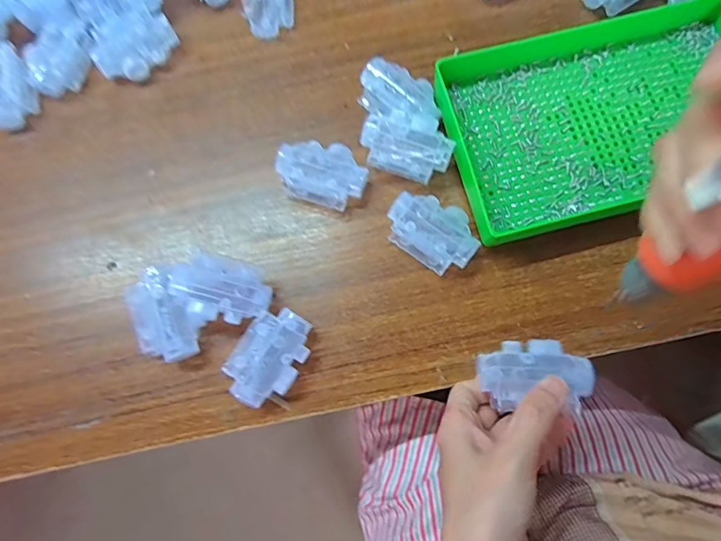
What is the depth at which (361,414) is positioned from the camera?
448mm

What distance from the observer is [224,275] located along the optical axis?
1.107 ft

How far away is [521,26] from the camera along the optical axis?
411 millimetres

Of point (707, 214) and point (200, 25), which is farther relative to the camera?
point (200, 25)

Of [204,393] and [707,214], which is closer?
[707,214]

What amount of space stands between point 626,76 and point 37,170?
1.608 ft

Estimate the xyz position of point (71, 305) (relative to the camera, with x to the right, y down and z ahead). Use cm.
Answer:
(-22.6, 2.7, 36.7)

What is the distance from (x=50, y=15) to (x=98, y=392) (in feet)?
1.032

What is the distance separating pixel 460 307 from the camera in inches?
14.15

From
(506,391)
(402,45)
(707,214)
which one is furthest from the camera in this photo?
(402,45)

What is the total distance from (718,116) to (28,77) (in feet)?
1.568

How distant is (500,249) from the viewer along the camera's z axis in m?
0.366

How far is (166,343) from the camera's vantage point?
1.104ft

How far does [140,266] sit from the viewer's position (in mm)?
372

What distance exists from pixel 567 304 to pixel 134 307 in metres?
0.318

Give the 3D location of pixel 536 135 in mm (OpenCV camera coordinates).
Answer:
(139, -106, 372)

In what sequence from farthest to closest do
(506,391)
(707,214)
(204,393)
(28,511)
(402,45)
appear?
(28,511), (402,45), (204,393), (506,391), (707,214)

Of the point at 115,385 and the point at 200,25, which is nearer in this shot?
the point at 115,385

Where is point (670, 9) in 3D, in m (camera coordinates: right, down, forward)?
(0.250, -0.211, 0.380)

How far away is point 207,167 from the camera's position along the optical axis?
0.388m

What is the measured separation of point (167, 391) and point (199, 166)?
7.11 inches

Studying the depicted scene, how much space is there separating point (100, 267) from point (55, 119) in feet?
0.483

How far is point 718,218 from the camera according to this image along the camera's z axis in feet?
0.580
